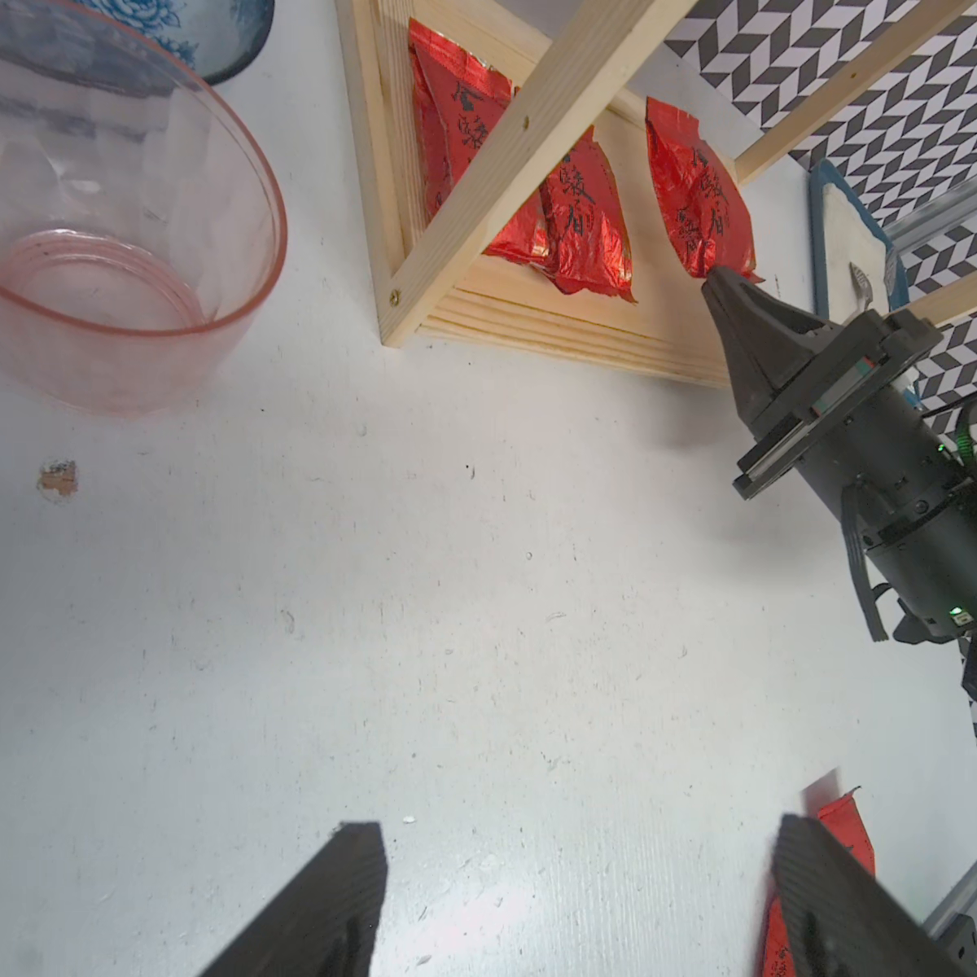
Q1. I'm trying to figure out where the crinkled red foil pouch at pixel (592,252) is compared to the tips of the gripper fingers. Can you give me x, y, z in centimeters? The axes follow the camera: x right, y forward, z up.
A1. [2.0, 18.7, 18.2]

